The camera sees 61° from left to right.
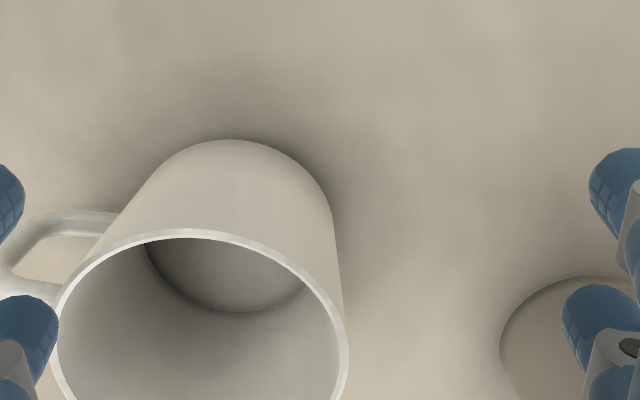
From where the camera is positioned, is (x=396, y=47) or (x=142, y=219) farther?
(x=396, y=47)

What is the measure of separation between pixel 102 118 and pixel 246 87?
0.211 ft

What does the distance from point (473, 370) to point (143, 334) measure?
0.175 metres

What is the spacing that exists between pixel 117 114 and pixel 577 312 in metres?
0.193

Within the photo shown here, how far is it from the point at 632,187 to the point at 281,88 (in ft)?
0.507

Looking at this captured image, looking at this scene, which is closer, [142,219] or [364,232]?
[142,219]

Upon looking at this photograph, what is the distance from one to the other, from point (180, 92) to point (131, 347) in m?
0.107

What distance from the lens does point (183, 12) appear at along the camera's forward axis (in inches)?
8.61

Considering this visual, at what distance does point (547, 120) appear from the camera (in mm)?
239

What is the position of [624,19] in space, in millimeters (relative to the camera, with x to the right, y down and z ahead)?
(124, -73, 222)

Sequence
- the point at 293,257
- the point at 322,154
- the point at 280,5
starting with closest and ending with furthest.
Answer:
the point at 293,257
the point at 280,5
the point at 322,154

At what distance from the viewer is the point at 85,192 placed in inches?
9.86

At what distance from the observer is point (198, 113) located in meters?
0.236

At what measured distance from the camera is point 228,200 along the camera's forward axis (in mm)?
177

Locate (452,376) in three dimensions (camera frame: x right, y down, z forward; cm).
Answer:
(7.2, 9.6, 29.8)

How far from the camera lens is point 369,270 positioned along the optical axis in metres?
0.269

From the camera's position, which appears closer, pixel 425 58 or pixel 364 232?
pixel 425 58

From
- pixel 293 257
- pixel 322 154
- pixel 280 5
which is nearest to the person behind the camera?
pixel 293 257

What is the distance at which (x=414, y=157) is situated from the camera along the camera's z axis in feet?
0.805

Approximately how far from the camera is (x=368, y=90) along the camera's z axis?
0.763 feet

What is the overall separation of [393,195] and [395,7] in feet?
0.271

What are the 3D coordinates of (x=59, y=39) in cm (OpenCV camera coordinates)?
(-10.6, -6.5, 22.2)

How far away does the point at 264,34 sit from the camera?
0.730ft
